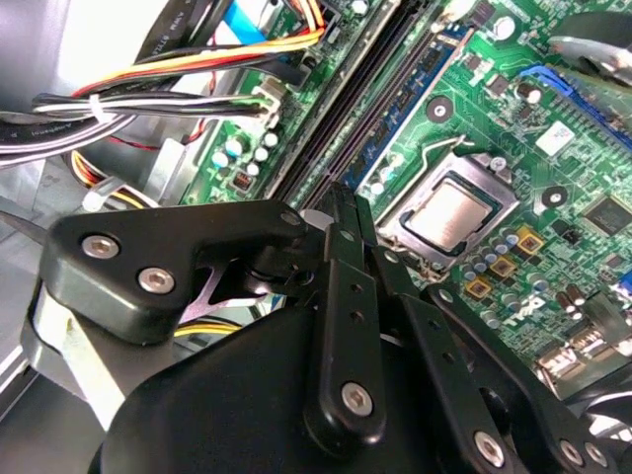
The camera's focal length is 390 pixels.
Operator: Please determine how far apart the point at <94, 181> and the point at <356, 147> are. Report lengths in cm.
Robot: They're about 12.5 centimetres apart.
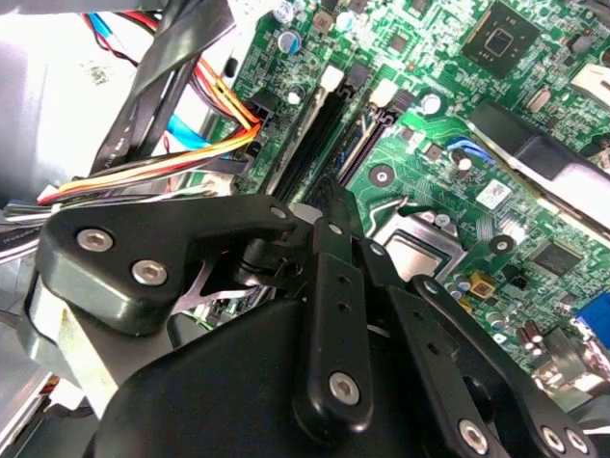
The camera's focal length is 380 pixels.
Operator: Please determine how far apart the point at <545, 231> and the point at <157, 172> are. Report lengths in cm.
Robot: They're about 18.5 centimetres apart.
